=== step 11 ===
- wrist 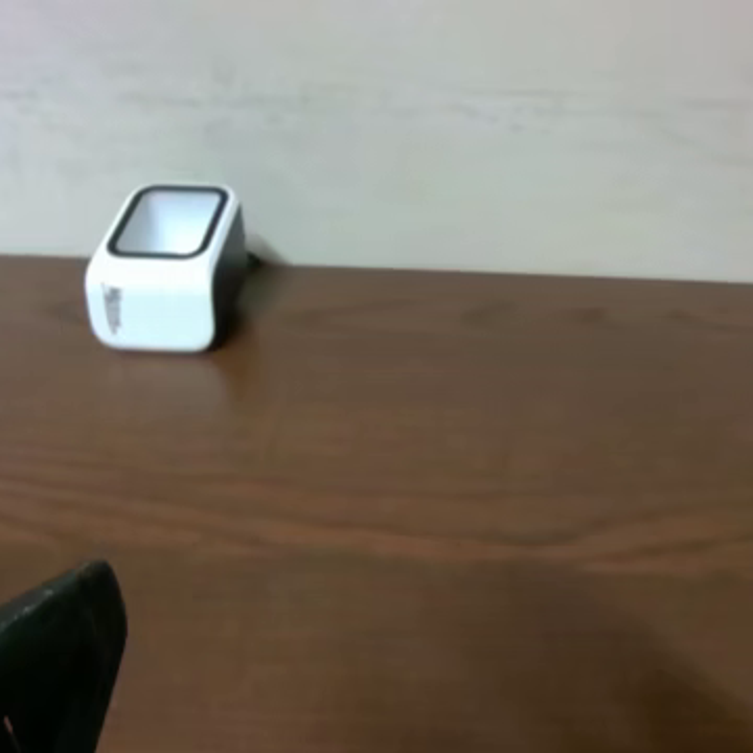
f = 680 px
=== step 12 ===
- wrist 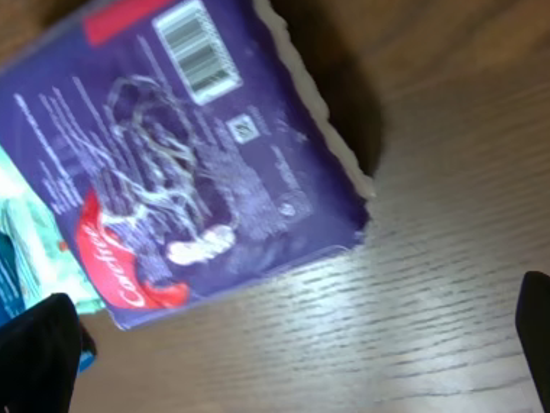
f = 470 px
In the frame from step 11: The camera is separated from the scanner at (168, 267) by 44.4 centimeters.
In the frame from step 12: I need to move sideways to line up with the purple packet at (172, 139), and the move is 4.1 centimeters to the left.
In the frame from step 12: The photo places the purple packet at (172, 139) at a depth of 17.3 centimeters.
